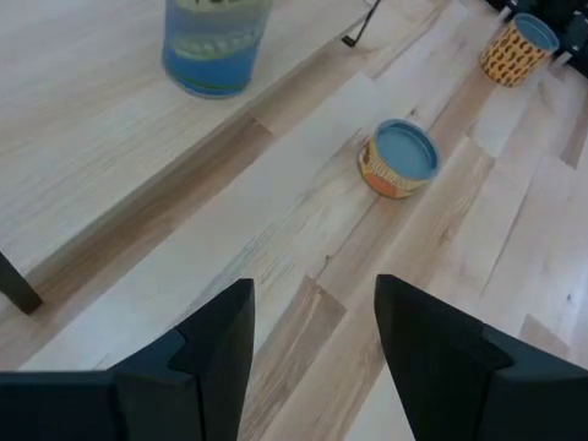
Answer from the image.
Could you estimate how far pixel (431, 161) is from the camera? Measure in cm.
It's 35.9 centimetres away.
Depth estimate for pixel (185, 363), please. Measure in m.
That's 0.060 metres.
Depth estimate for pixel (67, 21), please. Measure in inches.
The camera is 10.6 inches from pixel (67, 21).
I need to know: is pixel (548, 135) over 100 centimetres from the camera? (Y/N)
N
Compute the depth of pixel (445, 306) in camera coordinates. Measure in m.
Somewhere near 0.085 metres.
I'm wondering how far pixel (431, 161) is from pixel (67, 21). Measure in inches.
Roughly 12.1 inches.
